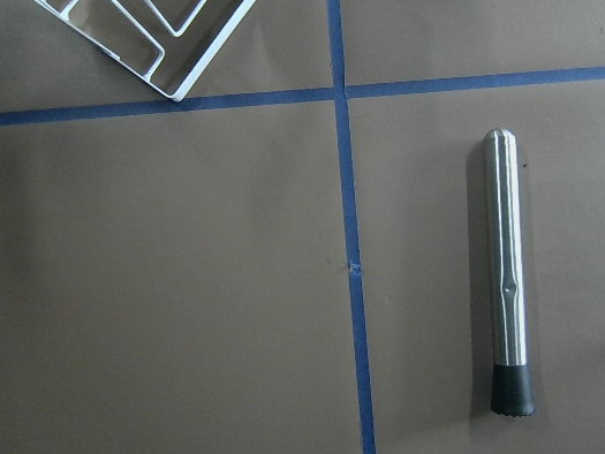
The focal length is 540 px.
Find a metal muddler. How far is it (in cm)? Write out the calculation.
Pixel: (513, 399)
Edge pixels: (506, 130), (513, 415)
Apparent size = √((513 - 506)² + (415 - 130)²) = 285 px
Actual size ≈ 20.5 cm
Depth = focal length × actual size / apparent size = 540 × 20.5 / 285 = 38.8 cm
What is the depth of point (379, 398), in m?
0.404
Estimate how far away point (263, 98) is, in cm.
40.7
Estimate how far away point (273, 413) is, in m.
0.401
